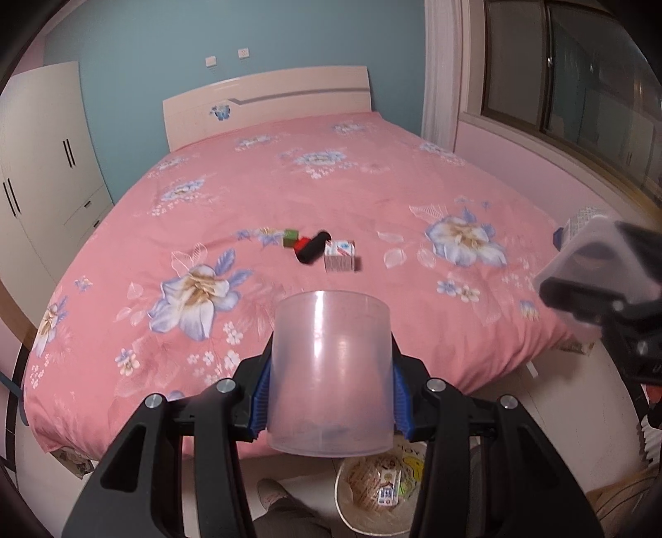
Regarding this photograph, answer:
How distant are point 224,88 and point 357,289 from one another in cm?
206.2

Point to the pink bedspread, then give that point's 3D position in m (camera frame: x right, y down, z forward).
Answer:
(331,186), at (-0.008, -0.277, 0.759)

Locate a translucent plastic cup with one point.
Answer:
(331, 364)

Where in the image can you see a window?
[579,83]

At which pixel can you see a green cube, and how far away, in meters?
(291, 237), 0.527 meters

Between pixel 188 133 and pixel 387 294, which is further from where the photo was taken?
pixel 188 133

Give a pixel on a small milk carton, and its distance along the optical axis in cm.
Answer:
(340, 257), 45.6 cm

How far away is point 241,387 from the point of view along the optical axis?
76 mm

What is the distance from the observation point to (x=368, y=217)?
61.3cm

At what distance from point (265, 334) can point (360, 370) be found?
31.5 cm

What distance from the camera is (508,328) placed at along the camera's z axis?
0.339 meters

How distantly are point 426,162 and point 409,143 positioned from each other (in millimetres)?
314

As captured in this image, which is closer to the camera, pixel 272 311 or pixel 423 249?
pixel 272 311

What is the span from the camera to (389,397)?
0.080m

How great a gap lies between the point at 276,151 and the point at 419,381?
1.291 m

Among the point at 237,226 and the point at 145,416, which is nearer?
the point at 145,416

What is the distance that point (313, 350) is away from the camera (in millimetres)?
78

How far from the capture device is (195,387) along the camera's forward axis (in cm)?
30.3

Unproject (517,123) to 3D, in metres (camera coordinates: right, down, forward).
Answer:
(1.326, -1.094, 1.219)

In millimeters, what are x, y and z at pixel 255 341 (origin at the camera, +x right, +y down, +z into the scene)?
(-117, 99, 357)

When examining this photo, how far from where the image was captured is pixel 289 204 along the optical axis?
688 mm

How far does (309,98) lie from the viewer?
171.5 cm
